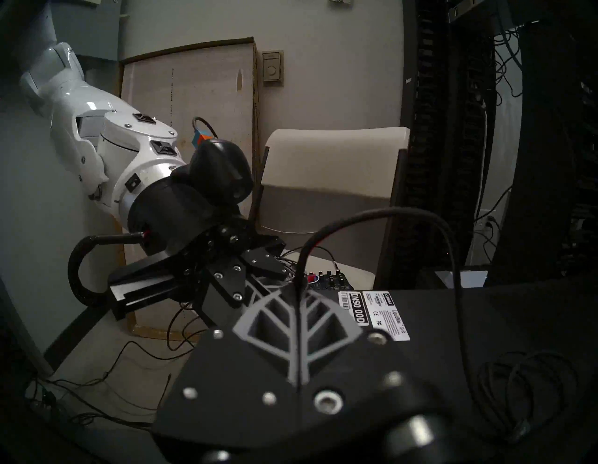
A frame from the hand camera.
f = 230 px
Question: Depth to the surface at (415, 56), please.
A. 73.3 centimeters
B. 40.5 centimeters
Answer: A. 73.3 centimeters

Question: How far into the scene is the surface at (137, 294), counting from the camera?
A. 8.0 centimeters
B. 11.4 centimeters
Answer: B. 11.4 centimeters

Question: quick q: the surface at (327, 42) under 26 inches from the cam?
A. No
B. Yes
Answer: A. No

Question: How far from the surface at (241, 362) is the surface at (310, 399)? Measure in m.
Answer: 0.023 meters.

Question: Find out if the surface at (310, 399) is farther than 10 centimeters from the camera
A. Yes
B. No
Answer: B. No

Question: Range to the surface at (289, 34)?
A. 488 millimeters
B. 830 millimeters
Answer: B. 830 millimeters

